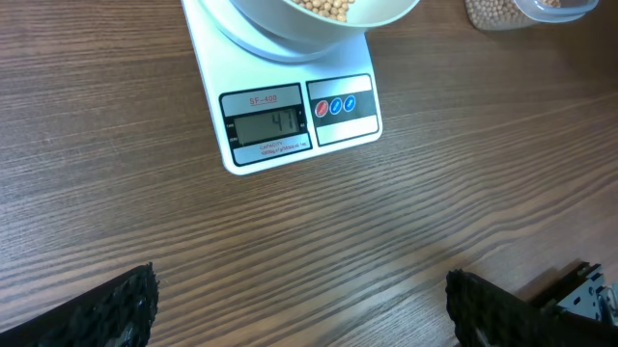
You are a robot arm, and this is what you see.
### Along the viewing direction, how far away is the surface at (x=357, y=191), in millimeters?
297 mm

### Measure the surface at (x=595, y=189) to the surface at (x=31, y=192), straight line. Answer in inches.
26.6 in

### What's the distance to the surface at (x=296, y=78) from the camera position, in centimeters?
25.4 cm

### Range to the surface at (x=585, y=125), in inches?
18.8 in

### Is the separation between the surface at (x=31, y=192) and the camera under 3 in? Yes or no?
no

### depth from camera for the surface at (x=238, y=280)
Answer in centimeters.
24.5 cm

